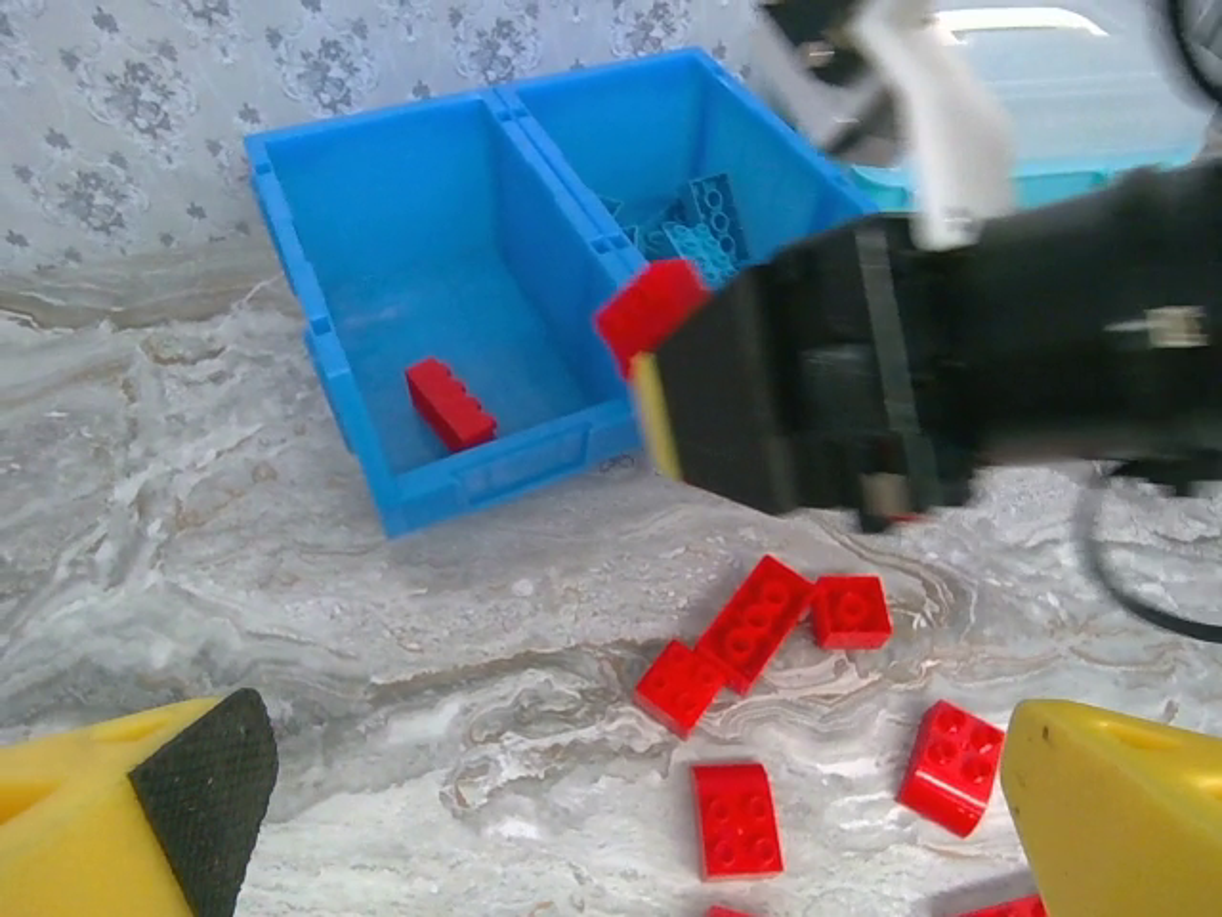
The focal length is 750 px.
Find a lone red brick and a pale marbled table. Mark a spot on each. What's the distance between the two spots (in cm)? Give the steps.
Lone red brick: at (451, 405), depth: about 41.5 cm
Pale marbled table: at (230, 574), depth: about 38.7 cm
Gap in the image plane: about 14.1 cm
Depth gap = 41.5 - 38.7 = 2.8 cm
Distance = sqrt(gap in the image plane^2 + depth gap^2) = sqrt(14.1^2 + 2.8^2) = 14.4 cm
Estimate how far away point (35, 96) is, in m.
0.45
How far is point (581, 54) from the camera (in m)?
0.55
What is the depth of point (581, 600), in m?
0.39
